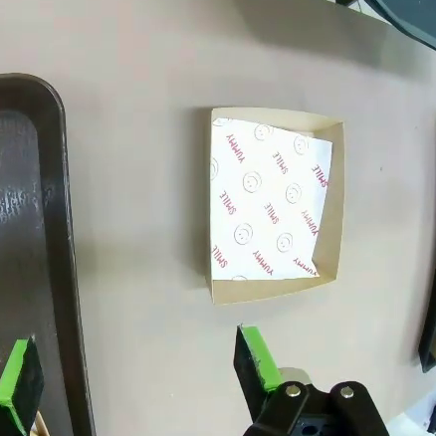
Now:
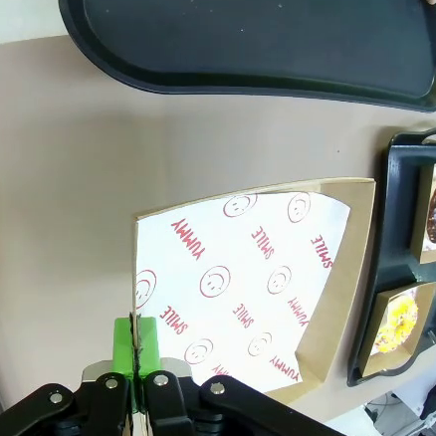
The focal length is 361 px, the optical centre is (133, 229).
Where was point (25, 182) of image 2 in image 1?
[155, 116]
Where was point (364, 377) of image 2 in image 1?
[434, 362]
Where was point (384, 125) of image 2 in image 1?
out of view
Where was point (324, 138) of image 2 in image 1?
[407, 114]
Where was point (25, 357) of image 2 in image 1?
[124, 361]
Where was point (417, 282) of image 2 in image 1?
out of view
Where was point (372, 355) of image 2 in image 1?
out of view
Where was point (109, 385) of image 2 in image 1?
on the gripper
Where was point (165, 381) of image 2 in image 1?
on the gripper
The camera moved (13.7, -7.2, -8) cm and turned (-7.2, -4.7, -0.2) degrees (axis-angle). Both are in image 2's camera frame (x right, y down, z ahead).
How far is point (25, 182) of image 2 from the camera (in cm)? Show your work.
In image 1: (155, 116)
Lens distortion: small
Without the rotation = (155, 116) rotated by (7.2, 4.7, 0.2) degrees = (187, 63)
Shift in x = 187 - 25 = 162 px
Pixels from centre = 187 - 133 = 54 px
Depth = (focal length · move right - pixels from centre · move ahead) / shift = (361 · 13.7 - 54 · (-8)) / 162 = (4945.7 - (-432)) / 162 = 5377.7 / 162 = 33.2 cm
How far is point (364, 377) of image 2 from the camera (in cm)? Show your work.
In image 1: (434, 362)
Lens distortion: too large to triangulate
Depth by eye ≈ 46.0 cm
